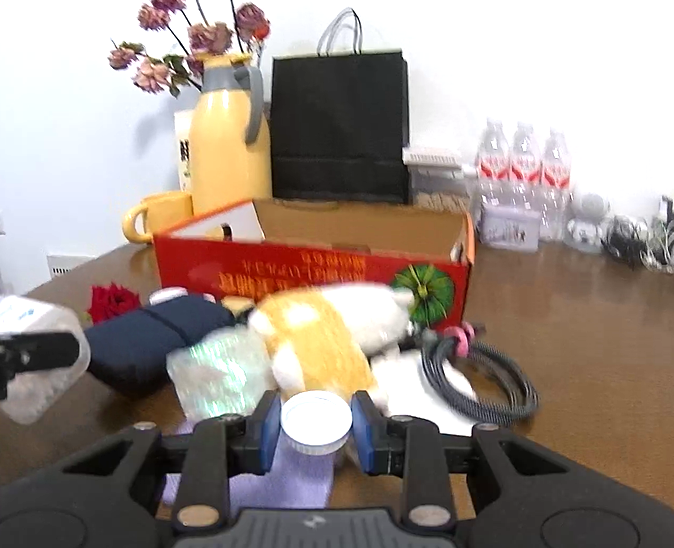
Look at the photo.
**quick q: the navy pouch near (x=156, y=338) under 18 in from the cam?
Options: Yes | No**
Yes

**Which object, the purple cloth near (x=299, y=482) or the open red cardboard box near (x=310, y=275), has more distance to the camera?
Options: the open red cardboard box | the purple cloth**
the open red cardboard box

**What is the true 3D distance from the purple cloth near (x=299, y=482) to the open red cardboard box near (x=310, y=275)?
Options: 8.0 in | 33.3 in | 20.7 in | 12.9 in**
8.0 in

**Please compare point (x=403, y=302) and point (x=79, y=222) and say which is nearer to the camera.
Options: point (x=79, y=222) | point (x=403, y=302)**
point (x=403, y=302)

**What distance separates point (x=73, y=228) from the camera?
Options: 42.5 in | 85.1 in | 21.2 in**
42.5 in

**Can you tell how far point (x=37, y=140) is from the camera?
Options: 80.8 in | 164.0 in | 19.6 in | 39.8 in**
39.8 in

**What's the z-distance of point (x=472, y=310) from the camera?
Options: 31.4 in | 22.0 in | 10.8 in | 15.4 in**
15.4 in

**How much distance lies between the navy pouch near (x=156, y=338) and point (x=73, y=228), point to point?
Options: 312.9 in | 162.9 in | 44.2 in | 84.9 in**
44.2 in

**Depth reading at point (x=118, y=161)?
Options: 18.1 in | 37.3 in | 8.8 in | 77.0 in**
37.3 in

